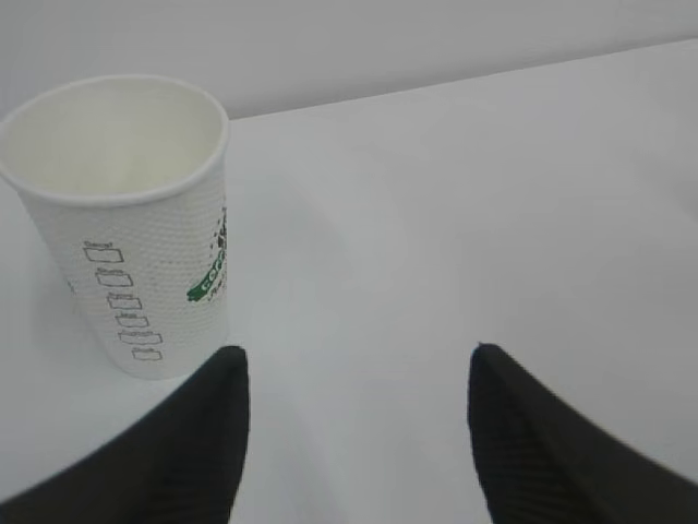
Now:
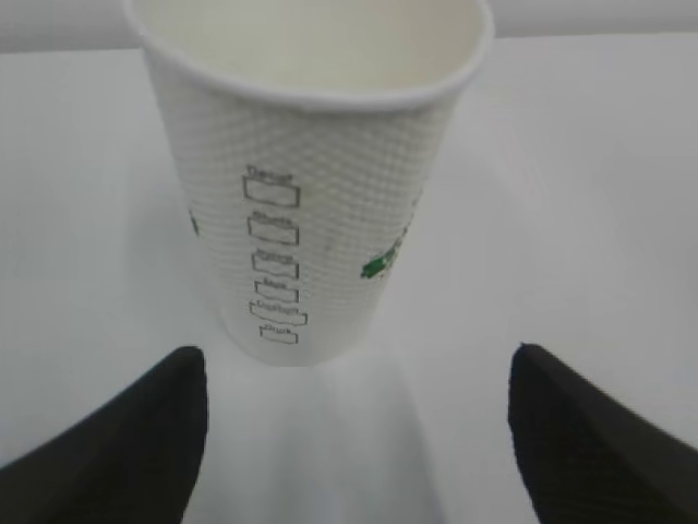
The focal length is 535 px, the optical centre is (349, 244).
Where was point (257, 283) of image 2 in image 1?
[117, 317]
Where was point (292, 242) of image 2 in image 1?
[129, 284]
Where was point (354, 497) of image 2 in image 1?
hidden
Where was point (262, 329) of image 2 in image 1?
[133, 352]
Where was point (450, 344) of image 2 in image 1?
[283, 342]
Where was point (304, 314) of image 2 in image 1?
[158, 334]
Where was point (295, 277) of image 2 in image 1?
[139, 308]
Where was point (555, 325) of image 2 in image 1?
[359, 316]
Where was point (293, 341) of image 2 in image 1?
[159, 357]
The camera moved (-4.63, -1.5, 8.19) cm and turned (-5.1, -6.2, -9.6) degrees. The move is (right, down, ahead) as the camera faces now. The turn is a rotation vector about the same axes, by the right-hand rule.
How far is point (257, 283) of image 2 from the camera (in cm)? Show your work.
In image 1: (117, 317)
Lens distortion: small
With the camera's turn undone = (117, 317) rotated by (5.1, 6.2, 9.6) degrees = (179, 234)
Parallax in x = 179 - 257 = -78 px
Pixels from centre = 179 - 349 = -170 px
Depth = (focal length * move right - pixels from centre * move ahead) / parallax = (535 * (-4.63) - (-170) * 8.19) / (-78) = (-2477.05 - (-1392.3)) / (-78) = -1084.75 / (-78) = 13.9 cm
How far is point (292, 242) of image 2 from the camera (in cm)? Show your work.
In image 1: (129, 284)
Lens distortion: small
With the camera's turn undone = (129, 284) rotated by (5.1, 6.2, 9.6) degrees = (194, 205)
Parallax in x = 194 - 292 = -98 px
Pixels from centre = 194 - 349 = -155 px
Depth = (focal length * move right - pixels from centre * move ahead) / parallax = (535 * (-4.63) - (-155) * 8.19) / (-98) = (-2477.05 - (-1269.45)) / (-98) = -1207.6 / (-98) = 12.3 cm
